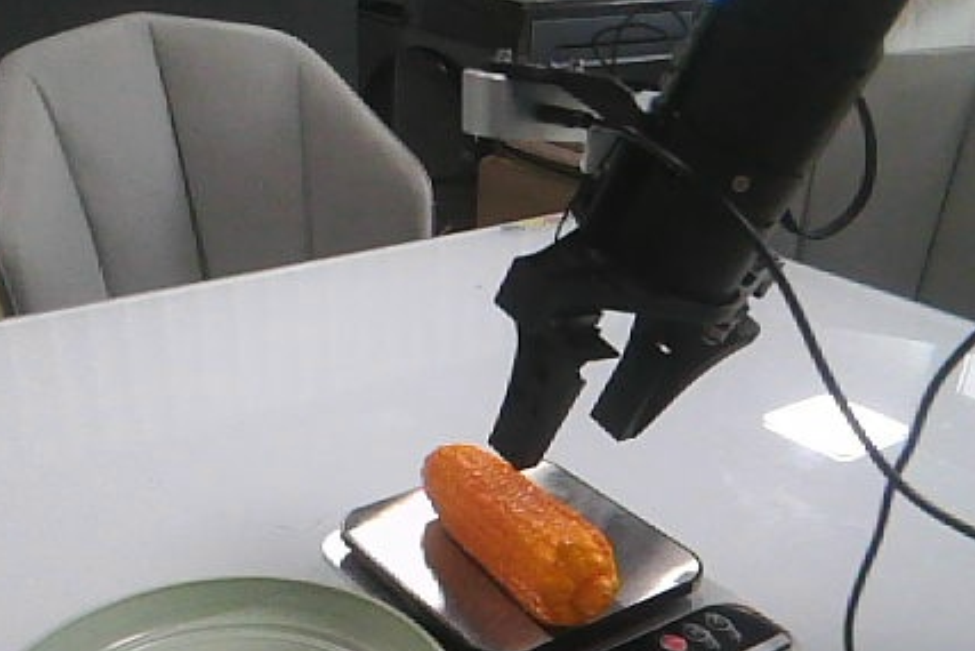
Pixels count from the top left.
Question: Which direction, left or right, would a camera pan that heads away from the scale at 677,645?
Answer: left

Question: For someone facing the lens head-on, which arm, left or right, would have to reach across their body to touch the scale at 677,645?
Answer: right

